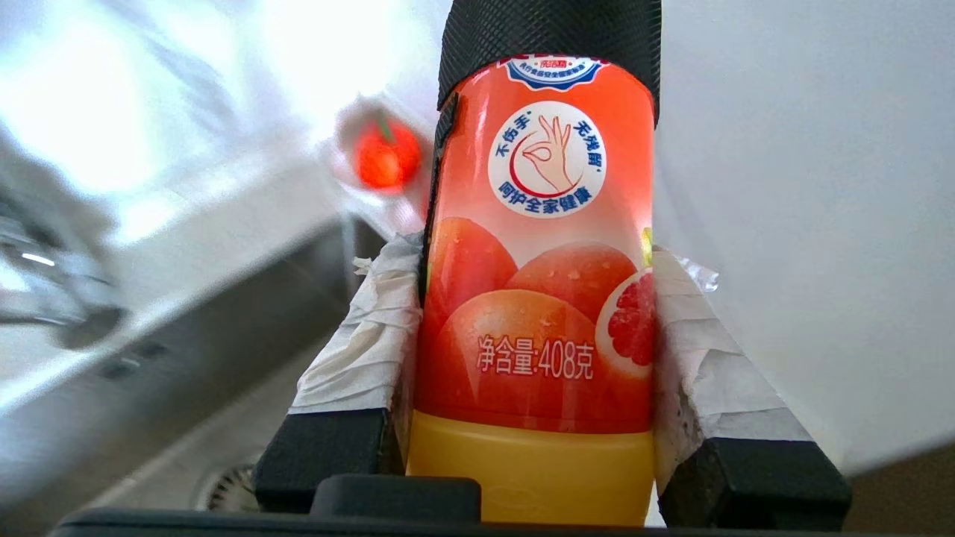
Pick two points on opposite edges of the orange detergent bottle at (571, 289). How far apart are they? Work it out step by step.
Real span ≈ 5.0 cm
Edges: (426, 285), (653, 292)
Span in pixels = √((653 − 426)² + (292 − 285)²) = 227 px
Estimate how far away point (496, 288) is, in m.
0.100
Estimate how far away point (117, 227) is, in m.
0.452
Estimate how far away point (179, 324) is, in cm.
45.5
